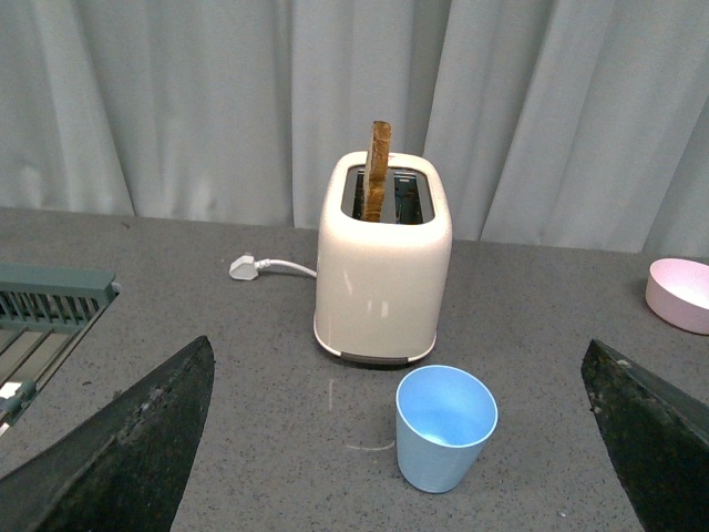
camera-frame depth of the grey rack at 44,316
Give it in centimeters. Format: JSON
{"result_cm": 60.3}

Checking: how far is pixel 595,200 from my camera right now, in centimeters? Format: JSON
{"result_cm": 67.6}

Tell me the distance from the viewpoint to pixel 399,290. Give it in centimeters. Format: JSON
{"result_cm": 41.9}

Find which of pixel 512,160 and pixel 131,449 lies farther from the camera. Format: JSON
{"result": "pixel 512,160"}

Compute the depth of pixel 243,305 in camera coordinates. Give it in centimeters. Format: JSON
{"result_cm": 55.6}

